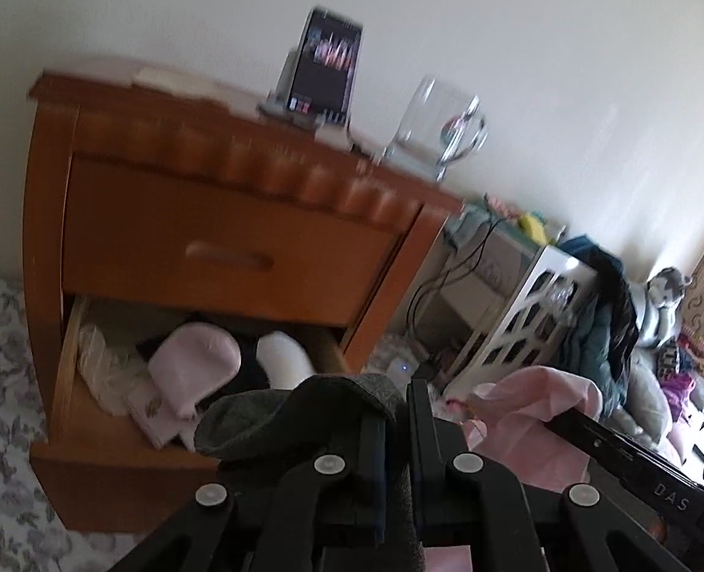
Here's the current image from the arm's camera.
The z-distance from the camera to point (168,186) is 292 mm.
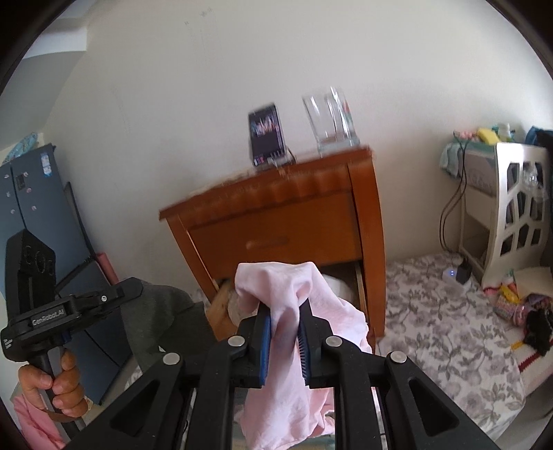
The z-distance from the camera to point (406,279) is 648 mm.
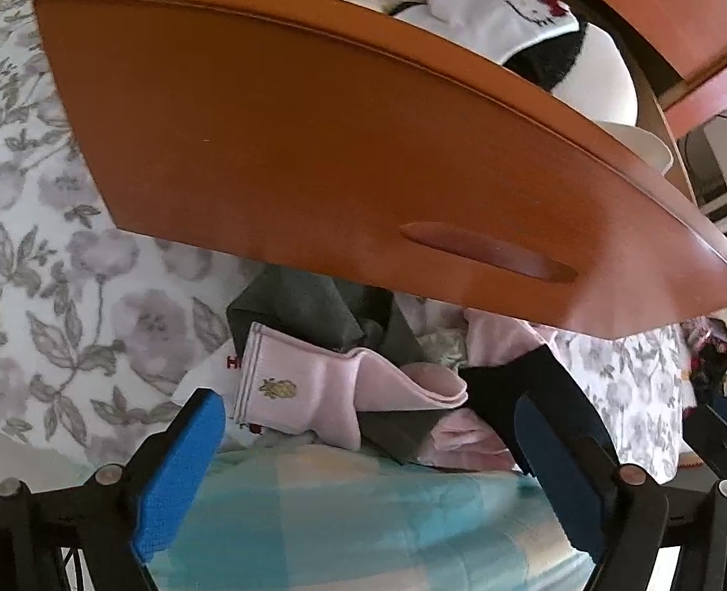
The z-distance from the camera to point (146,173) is 132 mm.
